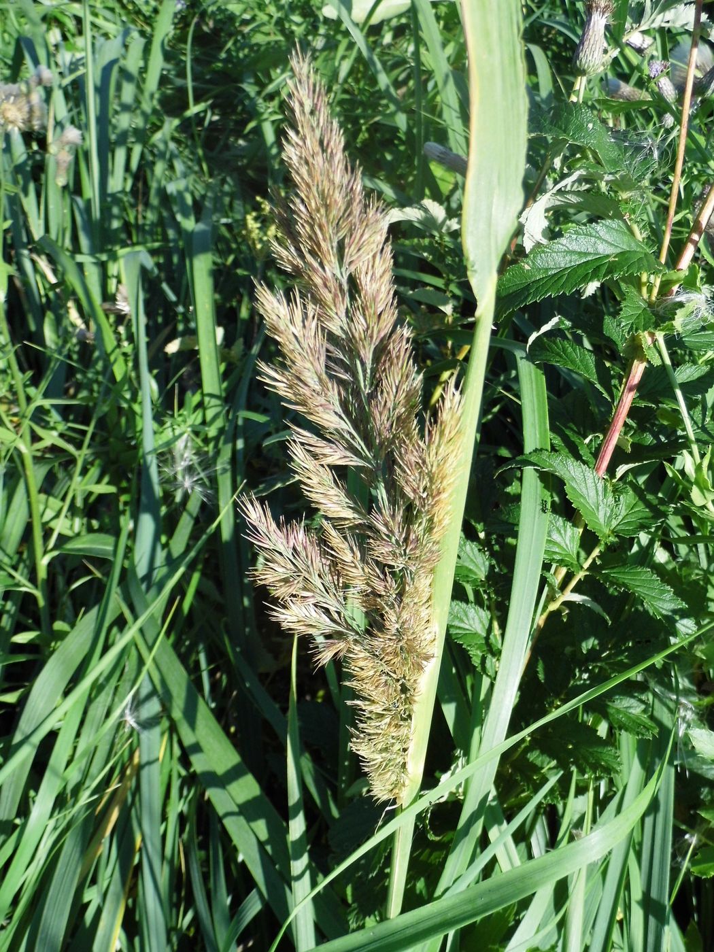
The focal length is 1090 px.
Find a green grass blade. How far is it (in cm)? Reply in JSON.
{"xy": [515, 616], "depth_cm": 33.6}
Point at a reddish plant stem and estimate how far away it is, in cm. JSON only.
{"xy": [620, 415], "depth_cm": 34.8}
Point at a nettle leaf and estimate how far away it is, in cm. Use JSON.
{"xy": [575, 264], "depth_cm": 32.6}
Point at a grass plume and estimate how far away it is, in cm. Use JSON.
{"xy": [356, 438], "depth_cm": 29.5}
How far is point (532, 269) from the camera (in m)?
0.33
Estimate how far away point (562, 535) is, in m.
0.35
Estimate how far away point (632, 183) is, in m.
0.34
